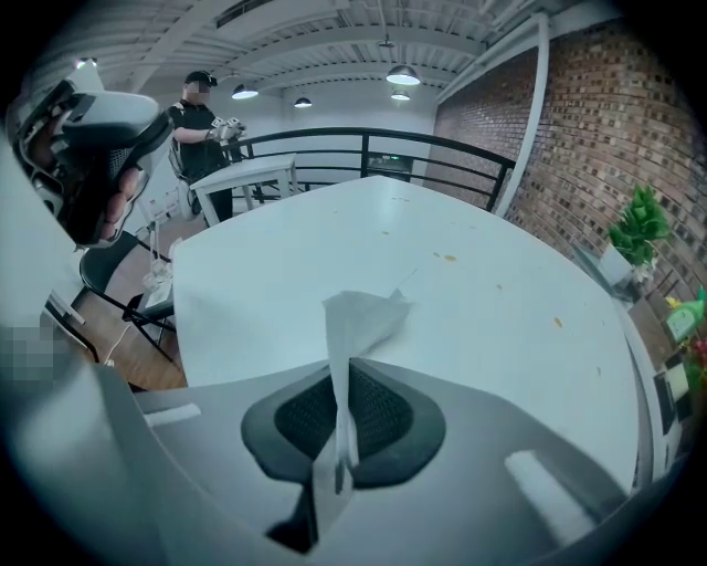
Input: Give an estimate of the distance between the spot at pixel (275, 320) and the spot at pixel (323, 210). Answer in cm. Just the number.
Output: 21.5
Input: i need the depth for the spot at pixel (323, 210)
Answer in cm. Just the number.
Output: 28.3
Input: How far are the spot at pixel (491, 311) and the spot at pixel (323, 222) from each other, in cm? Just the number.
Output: 24.5
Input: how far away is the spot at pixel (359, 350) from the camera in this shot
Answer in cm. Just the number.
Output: 11.7
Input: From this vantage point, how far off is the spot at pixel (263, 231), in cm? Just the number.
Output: 23.3
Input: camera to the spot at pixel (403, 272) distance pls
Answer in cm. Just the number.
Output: 17.3
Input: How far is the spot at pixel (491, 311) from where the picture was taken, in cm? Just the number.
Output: 13.6
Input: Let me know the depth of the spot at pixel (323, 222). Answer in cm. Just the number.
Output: 24.9
